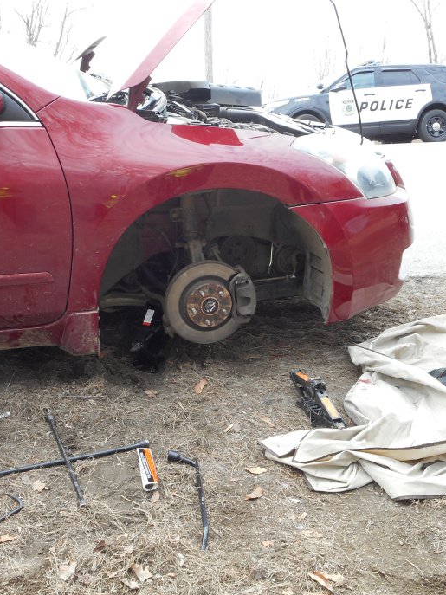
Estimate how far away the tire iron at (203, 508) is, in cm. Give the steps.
Edge pixels: (170, 450), (207, 547)
Physical size across the line of sight ~ 38.1 cm
Apparent size = sqrt((207 - 170)**2 + (547 - 450)**2) = 104 px
Focal length ~ 600 px
Depth = focal length * physical size / apparent size = 600 * 38.1 / 104 = 219.8 cm
